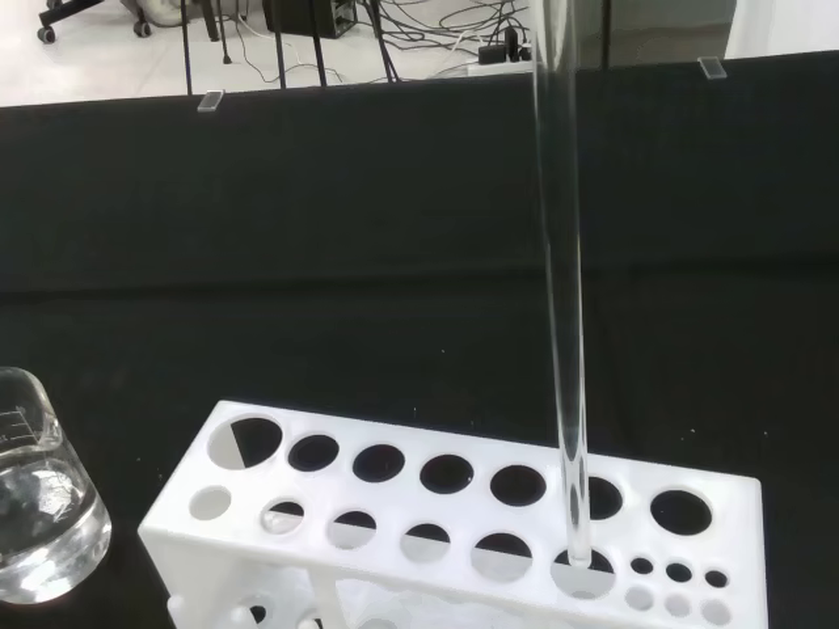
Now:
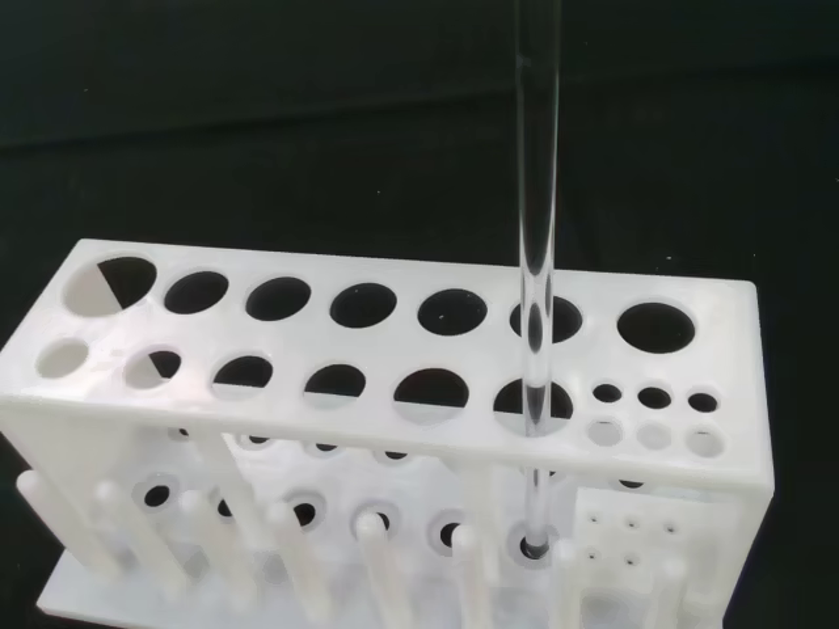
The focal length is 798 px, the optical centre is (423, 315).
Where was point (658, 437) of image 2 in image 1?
[681, 606]
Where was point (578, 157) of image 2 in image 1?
[617, 332]
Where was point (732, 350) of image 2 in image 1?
[740, 537]
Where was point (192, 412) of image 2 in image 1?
[313, 556]
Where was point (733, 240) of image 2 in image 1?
[750, 418]
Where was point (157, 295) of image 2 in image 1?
[283, 453]
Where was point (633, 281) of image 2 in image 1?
[663, 470]
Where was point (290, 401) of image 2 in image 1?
[390, 553]
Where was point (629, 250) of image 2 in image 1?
[660, 421]
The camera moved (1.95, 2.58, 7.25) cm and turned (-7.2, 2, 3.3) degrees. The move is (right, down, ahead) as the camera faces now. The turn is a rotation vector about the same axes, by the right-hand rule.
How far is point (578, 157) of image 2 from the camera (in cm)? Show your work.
In image 1: (617, 332)
Lens distortion: small
Corrected for the turn = (617, 332) rotated by (7.2, -2, -3.3) degrees = (587, 221)
Disparity in y = 221 - 157 = 64 px
Pixels from centre = 221 - 315 = -94 px
Depth = (focal length * move down - pixels from centre * move ahead) / disparity = (798 * 2.58 - (-94) * 7.25) / 64 = (2058.84 - (-681.5)) / 64 = 2740.34 / 64 = 42.8 cm
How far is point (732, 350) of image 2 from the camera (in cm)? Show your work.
In image 1: (740, 537)
Lens distortion: small
Corrected for the turn = (740, 537) rotated by (7.2, -2, -3.3) degrees = (710, 413)
Disparity in y = 413 - 350 = 63 px
Pixels from centre = 413 - 315 = 98 px
Depth = (focal length * move down - pixels from centre * move ahead) / disparity = (798 * 2.58 - 98 * 7.25) / 63 = (2058.84 - 710.5) / 63 = 1348.34 / 63 = 21.4 cm
